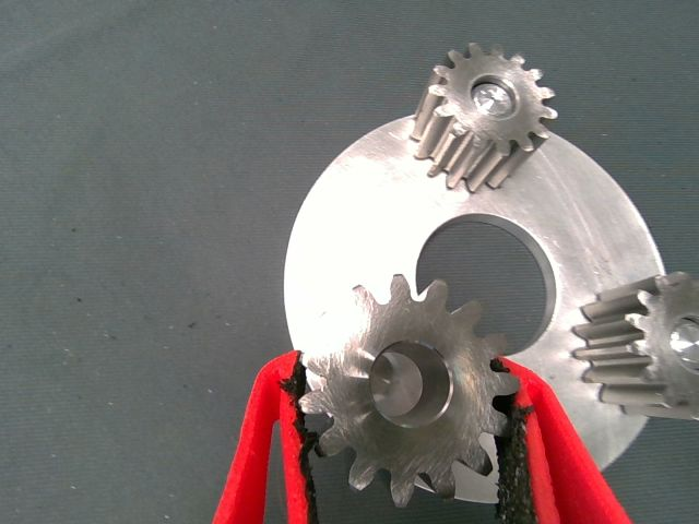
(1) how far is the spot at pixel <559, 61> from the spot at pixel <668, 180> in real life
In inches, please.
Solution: Around 2.6 inches.
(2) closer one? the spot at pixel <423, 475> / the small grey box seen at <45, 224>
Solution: No small grey box in view, so I can't say.
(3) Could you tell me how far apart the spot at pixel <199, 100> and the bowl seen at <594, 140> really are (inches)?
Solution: I don't see a bowl.
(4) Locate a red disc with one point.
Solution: I don't see a red disc.
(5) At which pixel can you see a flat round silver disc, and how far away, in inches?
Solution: <360, 218>, 5.7 inches
